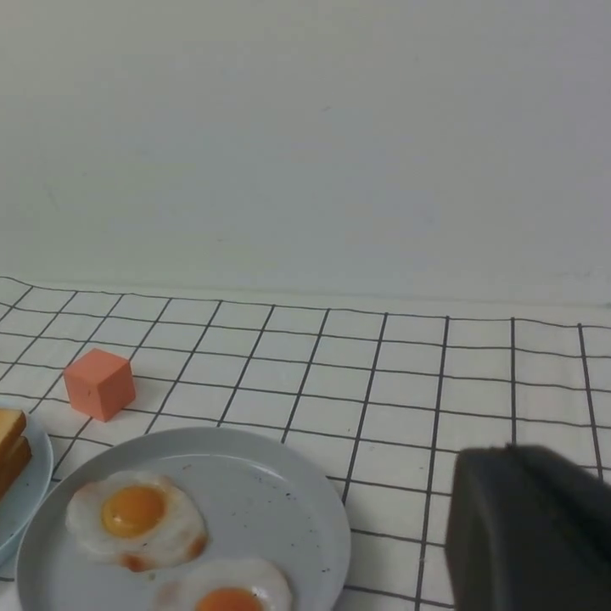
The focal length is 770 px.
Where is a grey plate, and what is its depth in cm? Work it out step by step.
Position in the image: (267, 499)
Opposite edges: (33, 518), (346, 518)
Apparent size = 346 - 33 = 313 px
Physical size ≈ 18.3 cm
Distance from the camera = focal length * physical size / apparent size = 770 * 18.3 / 313 = 45.0 cm
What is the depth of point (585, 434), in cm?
48.9
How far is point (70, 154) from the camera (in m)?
0.664
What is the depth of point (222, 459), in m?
0.503
